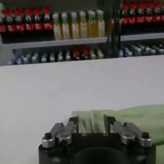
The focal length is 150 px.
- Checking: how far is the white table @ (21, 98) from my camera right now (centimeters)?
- 38.5 cm.
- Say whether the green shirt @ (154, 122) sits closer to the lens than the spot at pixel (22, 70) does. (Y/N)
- Y.
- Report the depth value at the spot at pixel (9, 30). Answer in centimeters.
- 114.1 cm.
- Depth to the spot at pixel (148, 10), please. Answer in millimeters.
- 1190 mm.
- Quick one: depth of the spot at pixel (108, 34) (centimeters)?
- 118.9 cm.
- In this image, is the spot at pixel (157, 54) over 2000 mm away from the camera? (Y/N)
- N.
